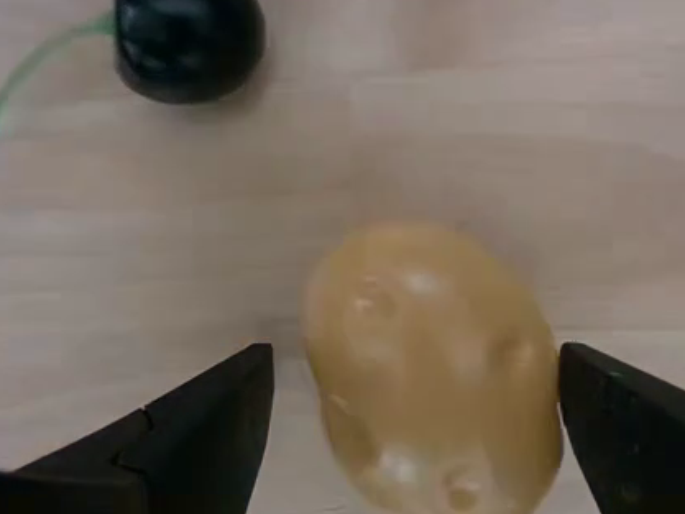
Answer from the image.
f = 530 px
**Question:** From where the camera stands, is pixel (625, 242) or the tan lumpy toy potato at pixel (432, 381) closer? Answer in a sentence.
**Answer:** The tan lumpy toy potato at pixel (432, 381) is closest.

**Question:** Looking at this photo, is pixel (482, 508) farther from the camera than pixel (644, 340)?
**Answer:** nope

**Question:** Distance between the tan lumpy toy potato at pixel (432, 381) and pixel (625, 242) please
Tell me briefly.
**Answer:** Best guess: 52 millimeters.

**Question:** Which is nearest the camera out of pixel (173, 450) and pixel (569, 201)? Answer in a sentence.
**Answer:** That's pixel (173, 450).

**Question:** Based on this photo, what's the distance between pixel (216, 283) and pixel (644, 340)? Tell me briefly.
**Answer:** Just about 87 millimeters.

